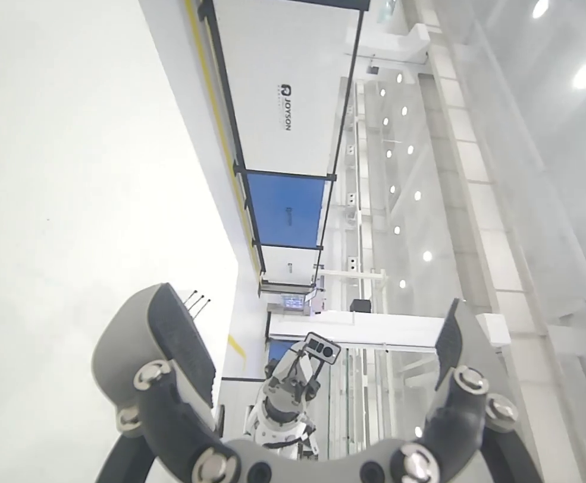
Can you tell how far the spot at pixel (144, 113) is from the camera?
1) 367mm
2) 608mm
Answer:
1
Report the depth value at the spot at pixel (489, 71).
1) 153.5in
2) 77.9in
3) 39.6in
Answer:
1
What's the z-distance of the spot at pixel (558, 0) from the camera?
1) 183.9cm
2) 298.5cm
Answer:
2
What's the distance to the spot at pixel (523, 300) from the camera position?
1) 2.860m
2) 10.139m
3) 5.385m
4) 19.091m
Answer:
1
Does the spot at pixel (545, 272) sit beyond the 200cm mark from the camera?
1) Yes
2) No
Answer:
1
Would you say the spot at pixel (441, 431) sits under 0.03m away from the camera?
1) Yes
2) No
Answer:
2
